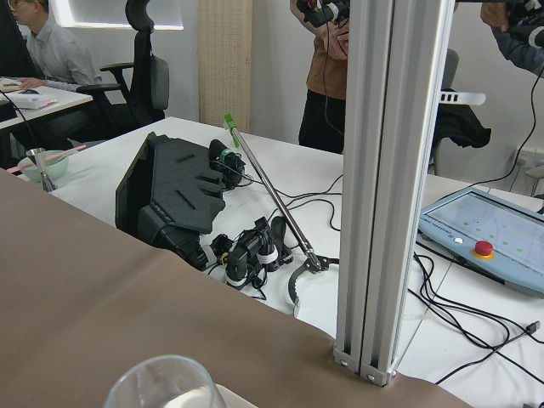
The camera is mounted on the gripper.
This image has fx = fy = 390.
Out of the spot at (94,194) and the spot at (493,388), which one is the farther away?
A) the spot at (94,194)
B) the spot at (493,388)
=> A
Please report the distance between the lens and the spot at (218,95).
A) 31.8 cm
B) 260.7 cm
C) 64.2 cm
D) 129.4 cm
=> B
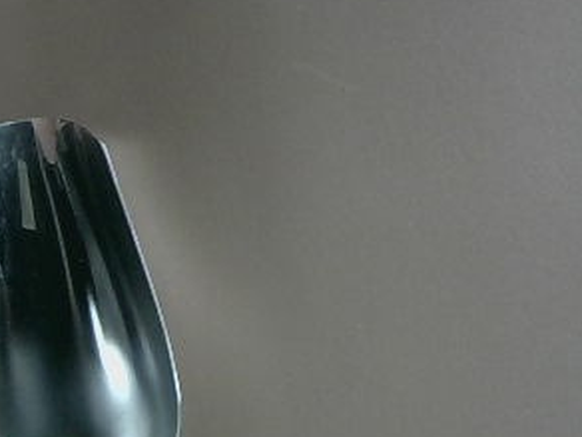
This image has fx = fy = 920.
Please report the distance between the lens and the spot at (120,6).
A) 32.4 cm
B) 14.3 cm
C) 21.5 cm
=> A
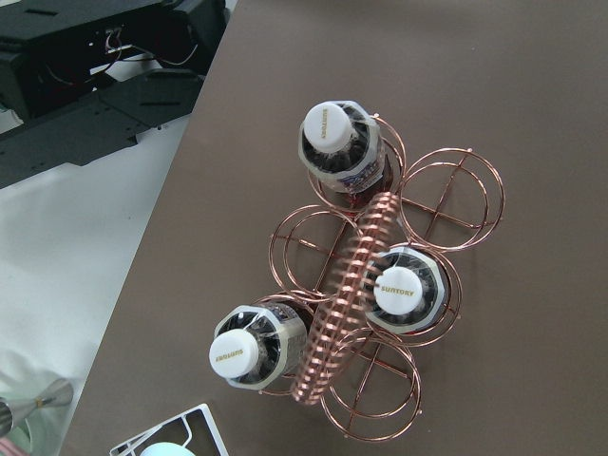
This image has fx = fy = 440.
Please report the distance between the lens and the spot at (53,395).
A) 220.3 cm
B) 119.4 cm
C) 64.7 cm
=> C
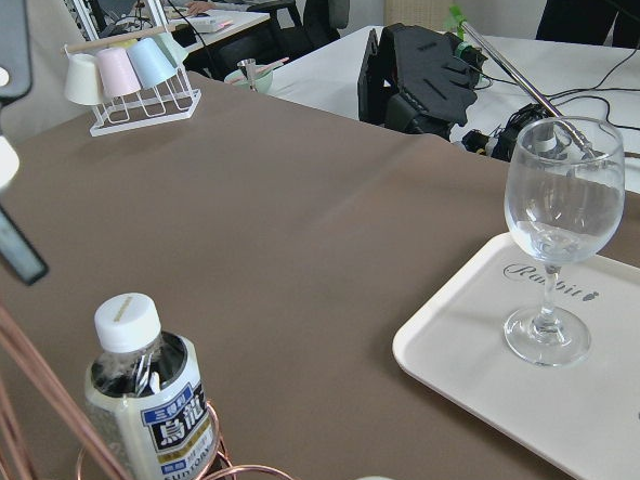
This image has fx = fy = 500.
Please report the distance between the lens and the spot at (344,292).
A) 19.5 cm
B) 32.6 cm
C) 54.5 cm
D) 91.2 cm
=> C
